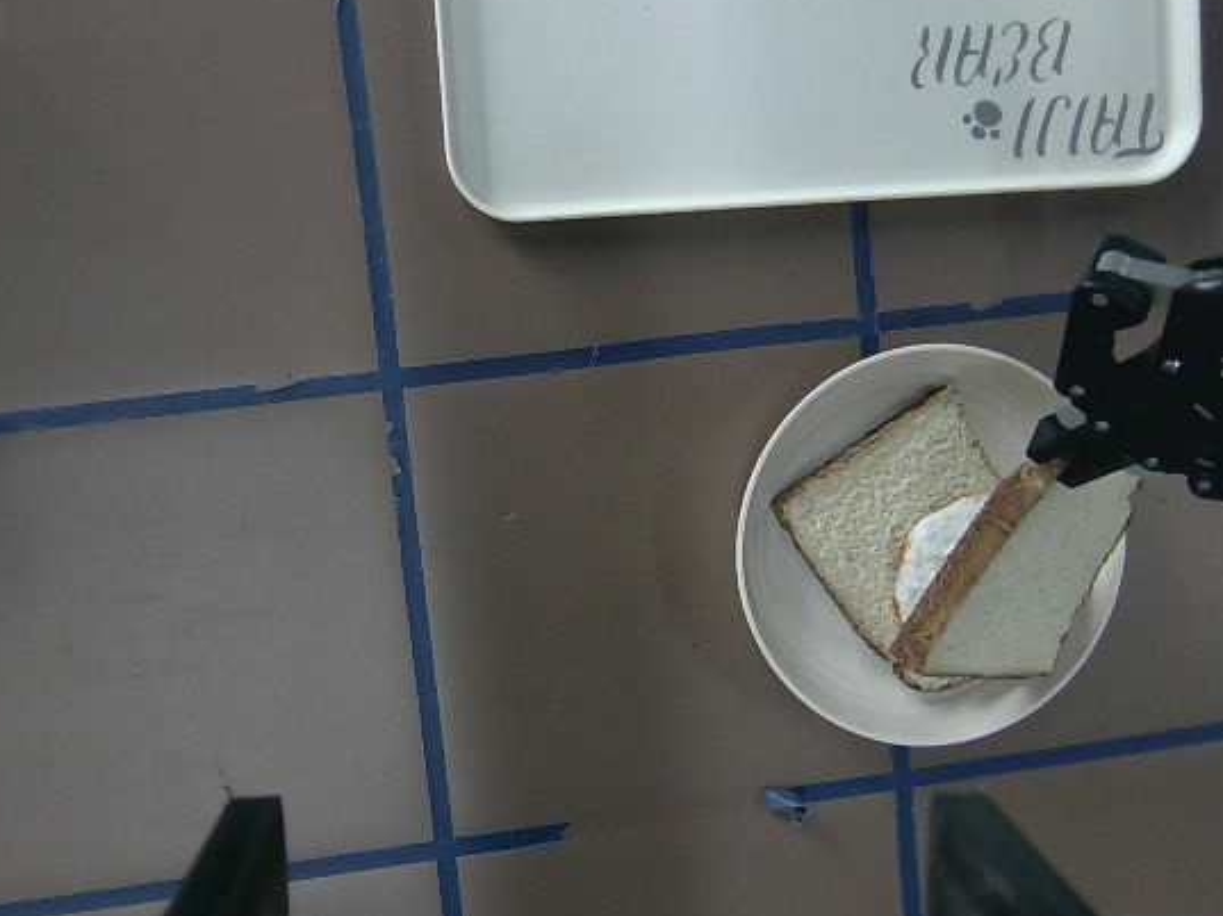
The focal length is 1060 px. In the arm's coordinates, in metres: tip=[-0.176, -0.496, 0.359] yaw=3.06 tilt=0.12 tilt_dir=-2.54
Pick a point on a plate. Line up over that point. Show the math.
Plate: pixel (786, 600)
Spot straight below the gripper: (479, 533)
Error right in the image ≈ 0.154 m
Error up in the image ≈ -0.038 m
Image right, in the arm's axes = (cos(yaw), sin(yaw)) = (cos(3.06), sin(3.06)) = (-0.997, 0.082)
Image up, in the arm's axes = (-sin(yaw), cos(yaw)) = (-0.082, -0.997)
Move = error right · image right + error up · image up = 0.154 · (-0.997, 0.082) + (-0.038) · (-0.082, -0.997) = (-0.150, 0.051) m
Target = tip + move = (-0.176, -0.496) + (-0.150, 0.051) = (-0.326, -0.445) m
Length of the move = √((-0.150)² + 0.051²) = 0.158 m
Already lined up (within 0.02 m)? 0.158 ≥ 0.02, so no
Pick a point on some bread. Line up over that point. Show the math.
Bread: pixel (1025, 589)
Spot straight below the gripper: (479, 533)
Error right in the image ≈ 0.245 m
Error up in the image ≈ -0.026 m
Image right, in the arm's axes = (cos(yaw), sin(yaw)) = (cos(3.06), sin(3.06)) = (-0.997, 0.082)
Image up, in the arm's axes = (-sin(yaw), cos(yaw)) = (-0.082, -0.997)
Move = error right · image right + error up · image up = 0.245 · (-0.997, 0.082) + (-0.026) · (-0.082, -0.997) = (-0.242, 0.046) m
Target = tip + move = (-0.176, -0.496) + (-0.242, 0.046) = (-0.418, -0.450) m
Length of the move = √((-0.242)² + 0.046²) = 0.246 m
Already lined up (within 0.02 m)? 0.246 ≥ 0.02, so no
